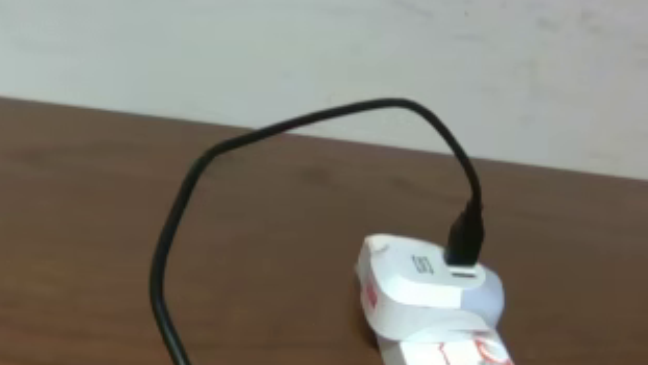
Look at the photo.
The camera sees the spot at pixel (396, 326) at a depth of 34.8 cm.
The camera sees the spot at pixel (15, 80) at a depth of 58.0 cm.
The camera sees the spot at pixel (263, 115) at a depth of 62.9 cm.
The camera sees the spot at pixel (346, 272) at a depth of 44.3 cm.
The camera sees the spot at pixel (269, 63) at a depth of 60.7 cm.
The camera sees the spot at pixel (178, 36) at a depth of 58.4 cm.
